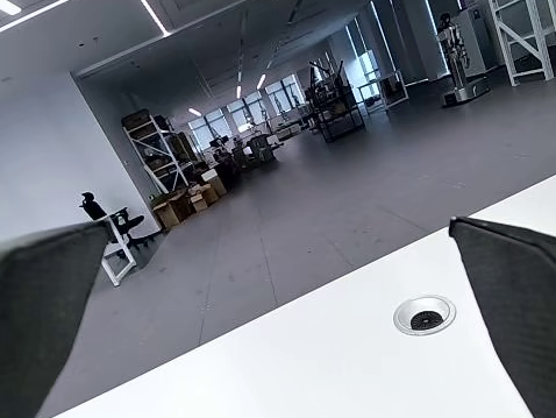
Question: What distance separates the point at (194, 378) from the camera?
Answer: approximately 46.0 centimeters

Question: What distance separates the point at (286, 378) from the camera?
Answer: approximately 38.8 centimeters

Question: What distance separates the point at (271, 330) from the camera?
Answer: approximately 48.6 centimeters

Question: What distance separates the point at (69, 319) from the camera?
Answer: approximately 8.0 centimeters

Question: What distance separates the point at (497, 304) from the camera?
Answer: approximately 7.3 centimeters

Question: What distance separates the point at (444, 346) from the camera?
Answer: approximately 32.7 centimeters

